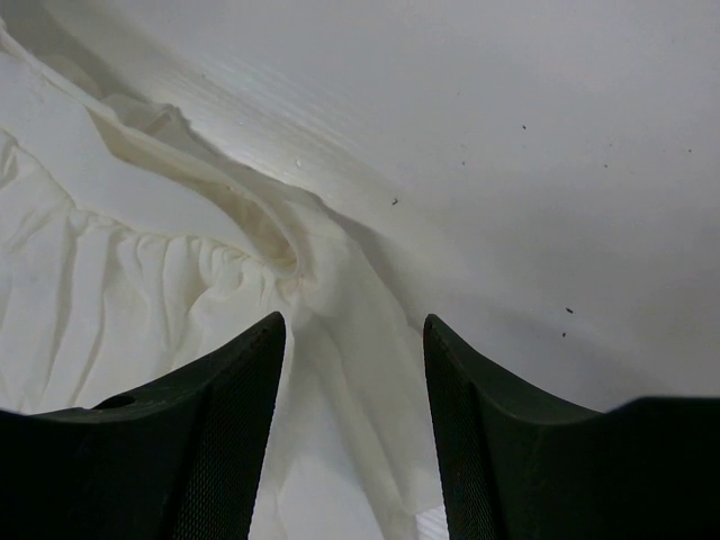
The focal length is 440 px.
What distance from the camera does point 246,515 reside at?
0.106m

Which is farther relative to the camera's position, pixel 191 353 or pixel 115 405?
pixel 191 353

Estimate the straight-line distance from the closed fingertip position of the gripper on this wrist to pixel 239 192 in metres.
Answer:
0.082

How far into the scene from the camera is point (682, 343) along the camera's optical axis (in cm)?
22.1

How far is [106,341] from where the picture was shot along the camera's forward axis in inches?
7.99

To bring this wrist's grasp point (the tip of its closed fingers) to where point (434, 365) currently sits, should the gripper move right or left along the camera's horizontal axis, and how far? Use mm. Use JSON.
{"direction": "right", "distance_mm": 23}

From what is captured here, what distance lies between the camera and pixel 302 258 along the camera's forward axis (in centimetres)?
18.8

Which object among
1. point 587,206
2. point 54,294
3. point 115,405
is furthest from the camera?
point 587,206

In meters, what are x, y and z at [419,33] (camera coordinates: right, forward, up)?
(0.024, 0.212, 0.113)

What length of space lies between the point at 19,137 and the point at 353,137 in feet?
0.467

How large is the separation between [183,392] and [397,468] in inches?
6.47

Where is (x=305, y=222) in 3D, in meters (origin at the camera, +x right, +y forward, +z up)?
(-0.028, 0.195, 0.020)

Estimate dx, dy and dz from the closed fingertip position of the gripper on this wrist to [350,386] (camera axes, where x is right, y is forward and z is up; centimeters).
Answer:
(-0.3, 5.3, -3.6)

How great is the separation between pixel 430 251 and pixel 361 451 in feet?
0.333

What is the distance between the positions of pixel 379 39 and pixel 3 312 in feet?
0.705

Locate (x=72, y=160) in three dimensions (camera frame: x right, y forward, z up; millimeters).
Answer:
(-124, 182, 44)

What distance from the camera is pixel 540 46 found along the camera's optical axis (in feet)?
0.692

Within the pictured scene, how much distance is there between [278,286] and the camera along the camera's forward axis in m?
0.192

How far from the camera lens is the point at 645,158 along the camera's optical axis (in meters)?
0.214

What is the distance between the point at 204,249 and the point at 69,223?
0.059 meters

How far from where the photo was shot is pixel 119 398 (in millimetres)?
79

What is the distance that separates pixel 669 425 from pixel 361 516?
208 mm

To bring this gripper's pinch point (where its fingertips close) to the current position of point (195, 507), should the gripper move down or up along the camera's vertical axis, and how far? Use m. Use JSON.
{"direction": "down", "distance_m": 0.022}

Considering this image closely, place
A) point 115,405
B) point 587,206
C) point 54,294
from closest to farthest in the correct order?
point 115,405, point 54,294, point 587,206

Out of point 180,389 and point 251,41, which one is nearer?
point 180,389

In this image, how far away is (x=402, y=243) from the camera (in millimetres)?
222
